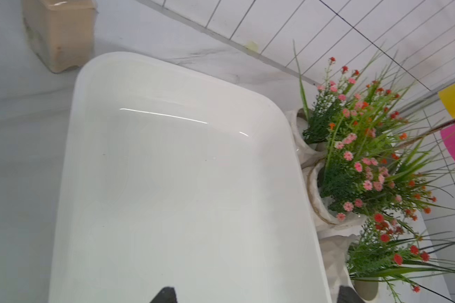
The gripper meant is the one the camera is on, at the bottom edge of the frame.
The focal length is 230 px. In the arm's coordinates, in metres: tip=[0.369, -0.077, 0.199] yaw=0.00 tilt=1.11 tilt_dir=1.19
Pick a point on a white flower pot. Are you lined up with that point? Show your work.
White flower pot: at (309, 154)
Where the gripper would land if lowered vertically: (140, 301)
Offset right in the picture ≈ 0.176 m
Offset up in the picture ≈ 0.175 m
Picture right, in the arm's axes = (cos(yaw), sin(yaw)) = (cos(0.00), sin(0.00)) = (1.000, 0.000)
Picture up, in the arm's axes = (-sin(yaw), cos(yaw)) = (0.000, 1.000)
Move = offset right * picture right + offset up * picture up = 0.176 * (1.000, 0.000) + 0.175 * (0.000, 1.000) = (0.176, 0.175) m
New position = tip + move = (0.369, -0.077) + (0.176, 0.175) = (0.545, 0.098) m
Length of the move = sqrt(0.176^2 + 0.175^2) = 0.248 m
Lined up (within 0.02 m)? 0.248 >= 0.02, so no
